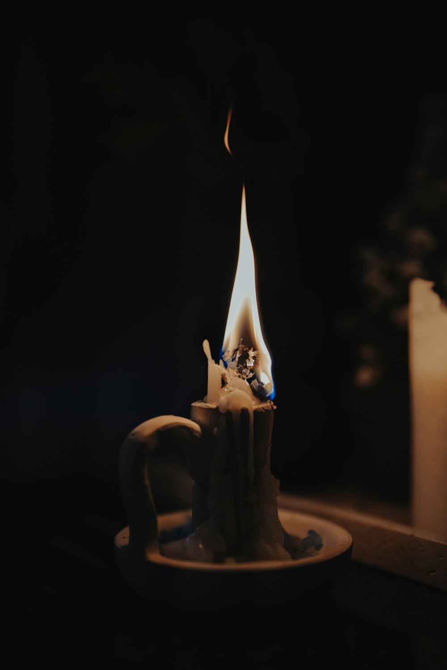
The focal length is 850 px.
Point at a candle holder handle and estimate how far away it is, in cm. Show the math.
Pixel: (141, 477)
Endpoints: (129, 552), (163, 415)
Size in pixels = sqrt((163 - 129)^2 + (552 - 415)^2) = 141 px
Real size ≈ 6.3 cm
Distance from the camera = focal length * real size / size in pixels = 850 * 6.3 / 141 = 38.0 cm
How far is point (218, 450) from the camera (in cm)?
39.4
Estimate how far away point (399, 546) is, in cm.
44.6
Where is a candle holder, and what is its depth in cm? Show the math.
Pixel: (222, 522)
Endpoints: (126, 439), (317, 598)
Size in pixels = sqrt((317 - 126)^2 + (598 - 439)^2) = 249 px
Real size ≈ 11.5 cm
Distance from the camera = focal length * real size / size in pixels = 850 * 11.5 / 249 = 39.3 cm
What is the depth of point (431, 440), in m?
0.47
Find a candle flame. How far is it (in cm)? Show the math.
Pixel: (246, 321)
Endpoints: (228, 116), (255, 393)
Size in pixels = sqrt((255 - 228)^2 + (393 - 116)^2) = 278 px
Real size ≈ 14.5 cm
Distance from the camera = focal length * real size / size in pixels = 850 * 14.5 / 278 = 44.3 cm
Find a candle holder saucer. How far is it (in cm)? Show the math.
Pixel: (236, 576)
Endpoints: (124, 578), (347, 564)
Size in pixels = sqrt((347 - 124)^2 + (578 - 564)^2) = 223 px
Real size ≈ 9.6 cm
Distance from the camera = focal length * real size / size in pixels = 850 * 9.6 / 223 = 36.6 cm
